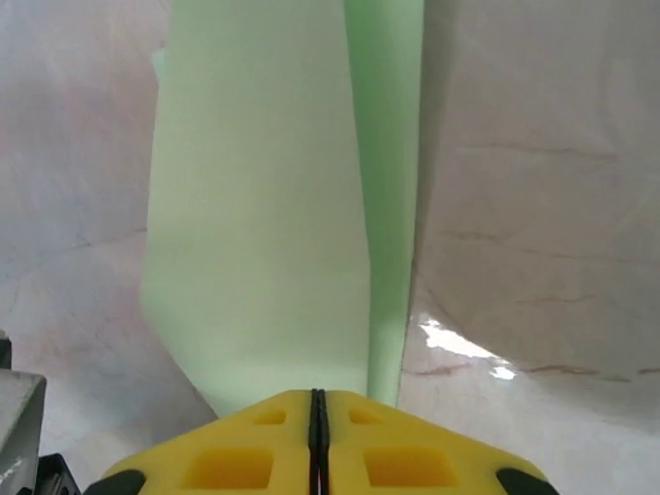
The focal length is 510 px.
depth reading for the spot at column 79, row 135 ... 15cm
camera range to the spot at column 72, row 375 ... 21cm
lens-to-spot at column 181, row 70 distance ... 12cm
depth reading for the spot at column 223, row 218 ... 13cm
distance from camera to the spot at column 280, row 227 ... 12cm
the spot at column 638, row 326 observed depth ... 9cm
